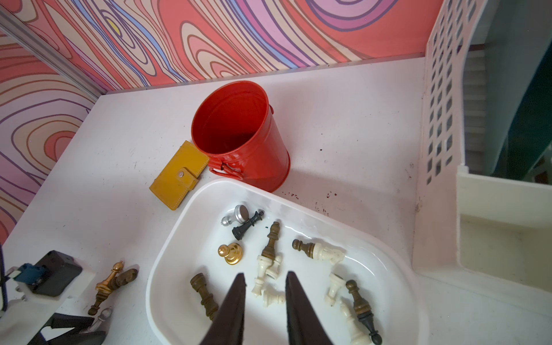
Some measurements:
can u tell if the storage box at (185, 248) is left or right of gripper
left
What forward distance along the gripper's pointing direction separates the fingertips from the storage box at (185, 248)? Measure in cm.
12.3 cm
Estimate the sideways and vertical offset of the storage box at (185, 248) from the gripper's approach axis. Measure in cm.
10.9 cm left / 11.0 cm down
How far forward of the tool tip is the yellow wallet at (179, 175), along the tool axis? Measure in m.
0.236 m
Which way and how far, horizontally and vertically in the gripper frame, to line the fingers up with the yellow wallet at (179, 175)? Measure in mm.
154 mm left / 69 mm down
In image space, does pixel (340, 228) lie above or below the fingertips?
above
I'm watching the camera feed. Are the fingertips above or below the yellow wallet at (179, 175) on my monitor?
below
